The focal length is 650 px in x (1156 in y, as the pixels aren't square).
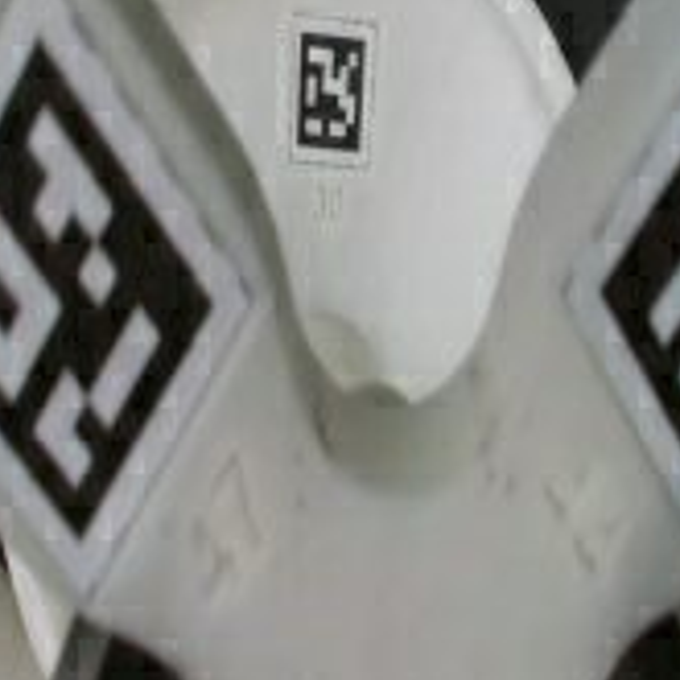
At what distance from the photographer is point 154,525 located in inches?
2.65

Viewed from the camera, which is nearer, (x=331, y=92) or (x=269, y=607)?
(x=269, y=607)

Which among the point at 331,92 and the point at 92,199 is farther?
the point at 331,92

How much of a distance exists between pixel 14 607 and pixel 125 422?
190 mm

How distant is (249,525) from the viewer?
69mm

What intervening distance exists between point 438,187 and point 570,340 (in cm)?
15.1

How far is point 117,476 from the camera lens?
65mm

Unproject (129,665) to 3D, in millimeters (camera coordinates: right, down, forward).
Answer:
(-23, 20, 72)

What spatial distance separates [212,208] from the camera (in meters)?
0.060

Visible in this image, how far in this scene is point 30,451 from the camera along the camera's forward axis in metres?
0.064

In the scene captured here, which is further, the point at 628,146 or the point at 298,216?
the point at 298,216

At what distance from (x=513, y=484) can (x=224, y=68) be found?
149 mm

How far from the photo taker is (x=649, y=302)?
63 mm

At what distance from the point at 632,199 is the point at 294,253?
157 millimetres

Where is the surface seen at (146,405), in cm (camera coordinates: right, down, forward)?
(-1.9, 0.4, 6.4)

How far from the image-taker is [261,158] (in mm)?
204

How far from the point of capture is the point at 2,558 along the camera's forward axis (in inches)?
8.97

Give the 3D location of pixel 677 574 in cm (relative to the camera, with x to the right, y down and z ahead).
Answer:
(3.7, 1.4, 7.2)

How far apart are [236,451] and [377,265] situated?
15.2cm

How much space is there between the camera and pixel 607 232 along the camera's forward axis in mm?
61
